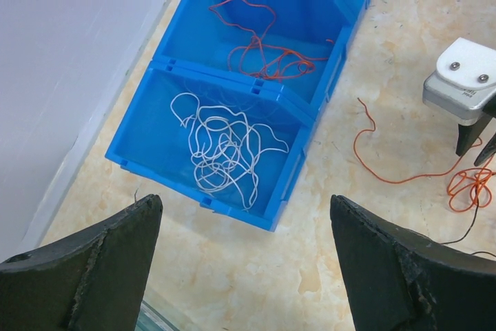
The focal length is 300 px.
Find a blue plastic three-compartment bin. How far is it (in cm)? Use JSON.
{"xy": [313, 29], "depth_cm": 43.5}
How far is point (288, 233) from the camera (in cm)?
41.2
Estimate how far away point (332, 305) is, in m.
0.373
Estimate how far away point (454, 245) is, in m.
0.347
